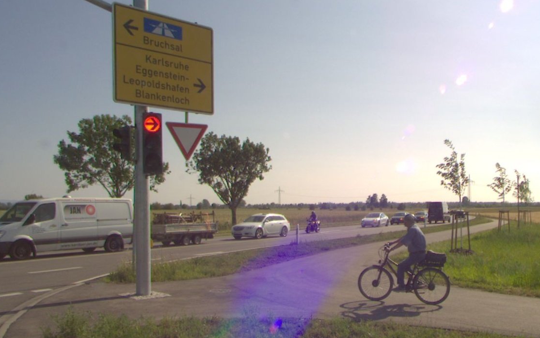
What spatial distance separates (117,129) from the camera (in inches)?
1551

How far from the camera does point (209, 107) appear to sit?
1038 centimetres

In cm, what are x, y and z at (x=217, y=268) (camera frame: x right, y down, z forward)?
(-153, 286, 1443)

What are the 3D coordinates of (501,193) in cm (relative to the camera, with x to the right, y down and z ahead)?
(1604, 154, 3119)

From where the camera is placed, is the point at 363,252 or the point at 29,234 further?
the point at 363,252

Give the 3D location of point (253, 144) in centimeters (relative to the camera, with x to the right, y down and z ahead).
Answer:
(-156, -233, 4963)

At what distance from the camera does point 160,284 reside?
11.1 meters

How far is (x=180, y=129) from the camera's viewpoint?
10099 mm

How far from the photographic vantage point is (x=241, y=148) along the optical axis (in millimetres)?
49093

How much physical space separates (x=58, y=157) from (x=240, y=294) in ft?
112

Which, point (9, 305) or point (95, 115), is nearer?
point (9, 305)

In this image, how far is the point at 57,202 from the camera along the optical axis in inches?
785

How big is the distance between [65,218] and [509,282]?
16631 mm

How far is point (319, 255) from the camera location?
19448 mm

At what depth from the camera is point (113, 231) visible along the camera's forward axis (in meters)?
21.6

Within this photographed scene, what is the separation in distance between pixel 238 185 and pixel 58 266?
109 feet

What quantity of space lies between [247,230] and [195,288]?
18.6 meters

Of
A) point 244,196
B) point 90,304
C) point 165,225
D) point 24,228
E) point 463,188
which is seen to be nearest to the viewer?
point 90,304

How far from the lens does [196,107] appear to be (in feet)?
33.6

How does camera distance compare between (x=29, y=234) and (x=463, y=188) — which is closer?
(x=29, y=234)

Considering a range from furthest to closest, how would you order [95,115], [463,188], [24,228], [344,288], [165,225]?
[95,115], [165,225], [463,188], [24,228], [344,288]

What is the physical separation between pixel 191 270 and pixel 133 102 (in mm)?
5128

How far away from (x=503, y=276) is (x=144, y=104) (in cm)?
991
